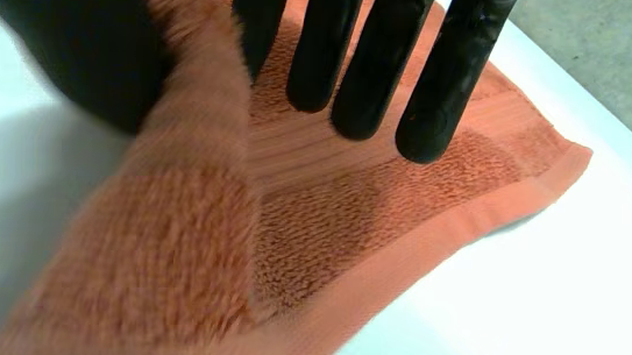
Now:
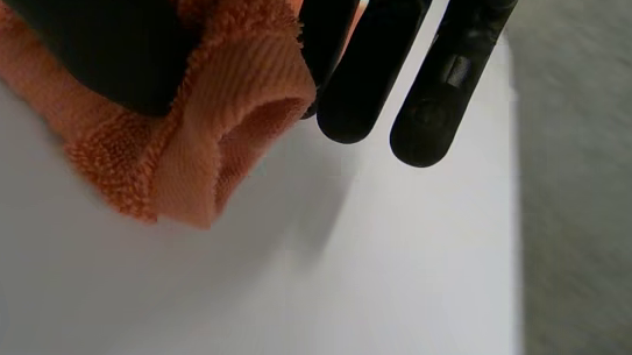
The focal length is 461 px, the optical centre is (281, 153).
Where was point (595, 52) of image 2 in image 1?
out of view
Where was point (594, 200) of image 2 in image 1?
out of view
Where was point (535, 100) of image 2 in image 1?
out of view
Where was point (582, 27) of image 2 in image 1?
out of view
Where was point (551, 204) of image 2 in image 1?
out of view
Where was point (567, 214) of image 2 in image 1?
out of view
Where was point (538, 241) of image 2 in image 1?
out of view
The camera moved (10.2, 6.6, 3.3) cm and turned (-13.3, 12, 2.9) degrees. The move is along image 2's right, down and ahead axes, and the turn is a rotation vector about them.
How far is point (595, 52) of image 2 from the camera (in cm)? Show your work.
In image 1: out of view, so can't triangulate
Depth ≈ 56.0 cm
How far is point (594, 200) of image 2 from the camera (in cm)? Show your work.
In image 1: out of view, so can't triangulate
Depth ≈ 65.5 cm
